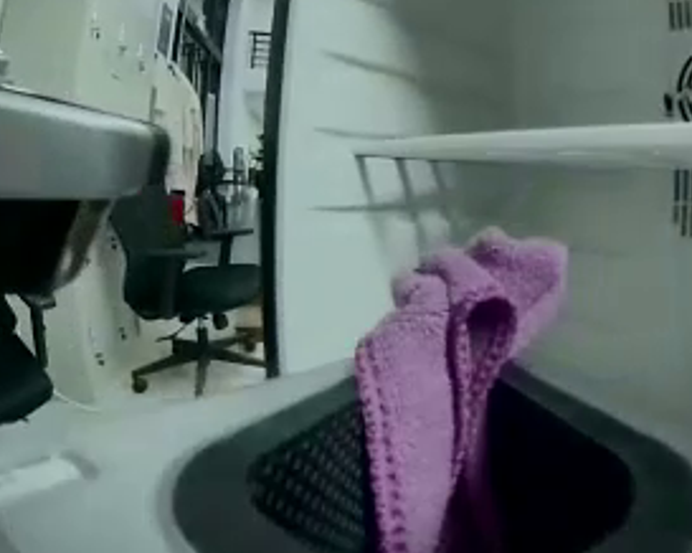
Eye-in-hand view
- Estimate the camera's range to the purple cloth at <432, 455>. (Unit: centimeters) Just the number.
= 9.0
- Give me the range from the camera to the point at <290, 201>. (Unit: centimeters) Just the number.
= 19.1
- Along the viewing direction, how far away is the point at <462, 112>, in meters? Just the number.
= 0.243
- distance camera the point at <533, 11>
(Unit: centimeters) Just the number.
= 24.2
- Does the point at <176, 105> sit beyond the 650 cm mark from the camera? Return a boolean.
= false
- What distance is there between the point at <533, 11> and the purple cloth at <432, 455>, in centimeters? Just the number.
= 32.9
